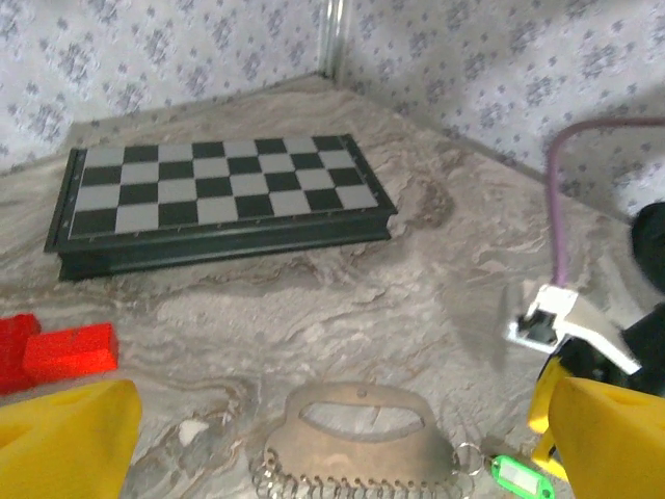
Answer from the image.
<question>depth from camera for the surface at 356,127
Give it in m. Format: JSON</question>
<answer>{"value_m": 0.687}</answer>
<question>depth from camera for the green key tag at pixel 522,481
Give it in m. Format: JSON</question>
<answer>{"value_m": 0.310}</answer>
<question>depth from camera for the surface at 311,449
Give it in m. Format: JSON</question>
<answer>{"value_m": 0.314}</answer>
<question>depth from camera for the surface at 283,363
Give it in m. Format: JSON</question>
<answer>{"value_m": 0.363}</answer>
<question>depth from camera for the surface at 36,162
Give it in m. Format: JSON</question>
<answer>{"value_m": 0.544}</answer>
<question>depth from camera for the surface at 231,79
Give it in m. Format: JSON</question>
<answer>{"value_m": 0.720}</answer>
